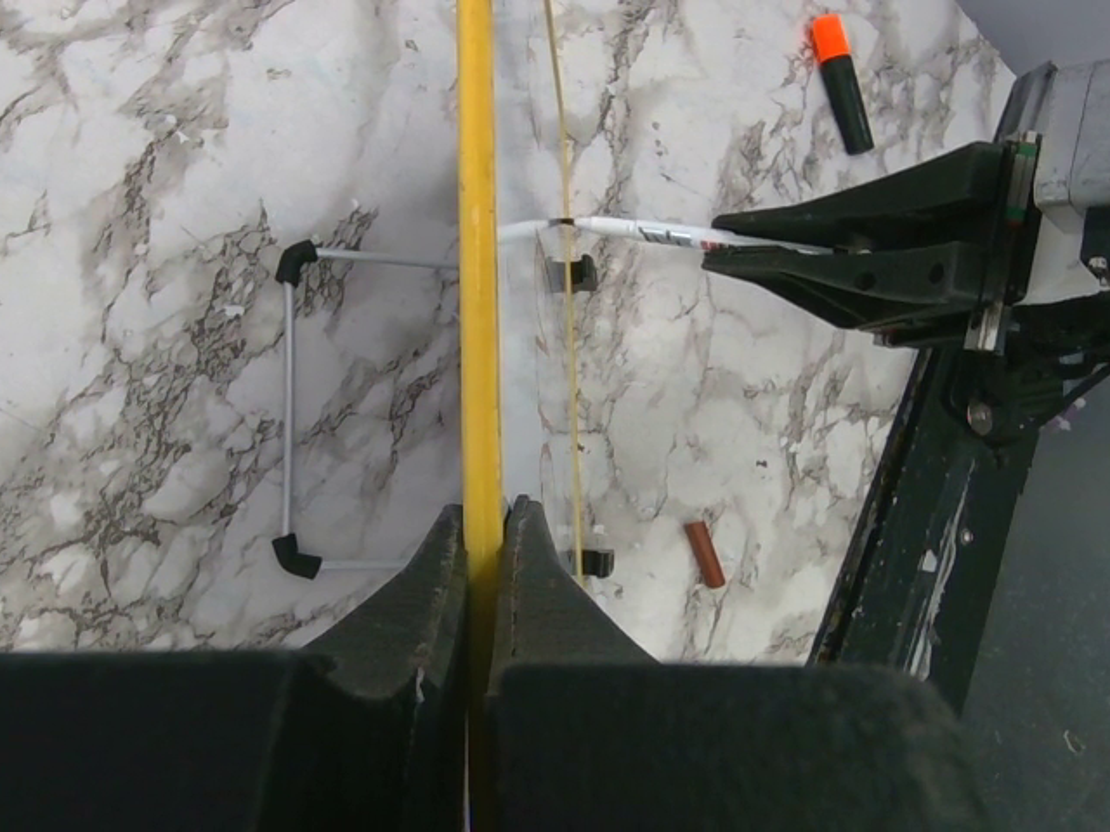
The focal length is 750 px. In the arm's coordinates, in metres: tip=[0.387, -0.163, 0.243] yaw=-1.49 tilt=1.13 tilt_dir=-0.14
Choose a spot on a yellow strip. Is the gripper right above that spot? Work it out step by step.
Yellow strip: at (483, 498)
Spot straight below the gripper: (308, 560)
Gap right in the image ≈ -0.014 m, ignoring height (the point only appears right of the landing spot because of the viewpoint)
Gap up in the image ≈ 0.000 m
Image right, in the arm's axes = (cos(yaw), sin(yaw)) = (cos(-1.49), sin(-1.49)) = (0.081, -0.997)
Image up, in the arm's axes = (-sin(yaw), cos(yaw)) = (0.997, 0.081)
Move = gap right × image right + gap up × image up = -0.014 × (0.081, -0.997) + 0.000 × (0.997, 0.081) = (-0.001, 0.014) m
Goal = tip + move = (0.387, -0.163) + (-0.001, 0.014) = (0.386, -0.149) m
Length of the move = √((-0.001)² + 0.014²) = 0.014 m
Lined up (within 0.02 m)? 0.014 < 0.02, so yes
